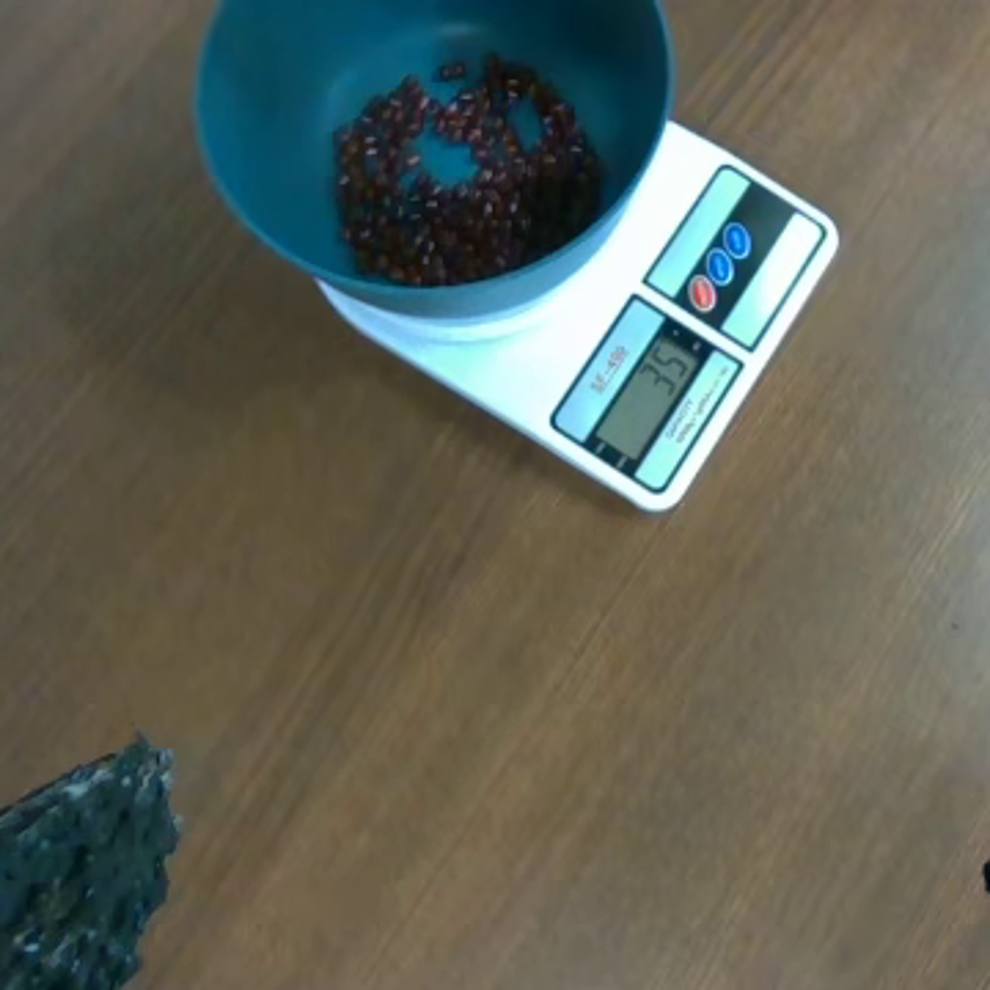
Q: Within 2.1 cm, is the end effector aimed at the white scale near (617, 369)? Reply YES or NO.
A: NO
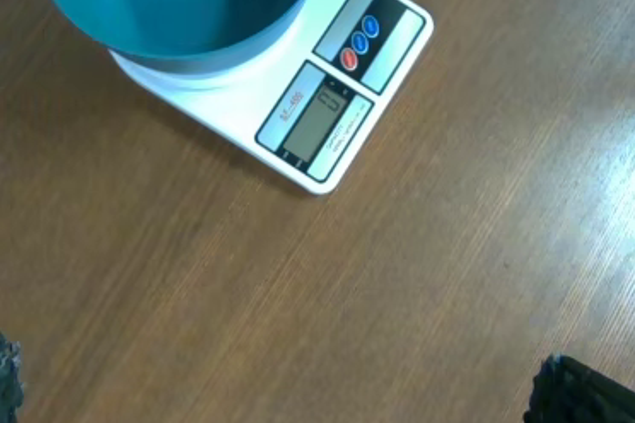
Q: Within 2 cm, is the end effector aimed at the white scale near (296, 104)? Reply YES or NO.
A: NO
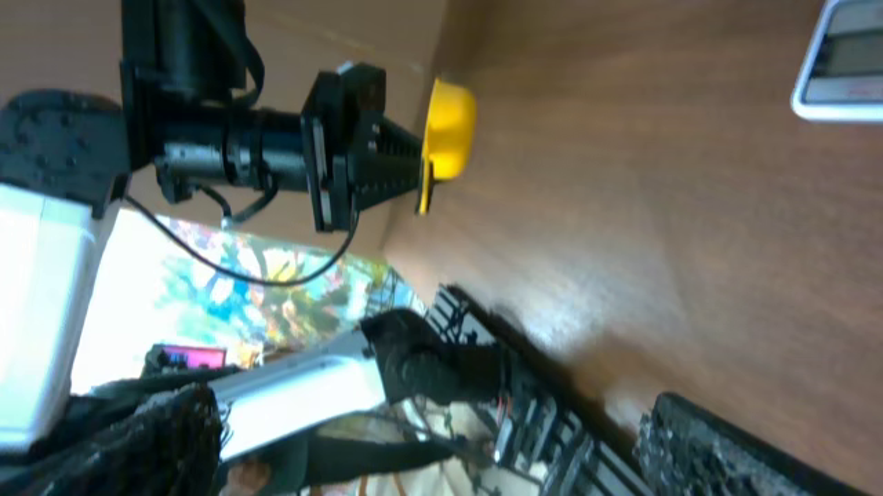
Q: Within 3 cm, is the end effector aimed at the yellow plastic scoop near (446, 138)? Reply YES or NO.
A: YES
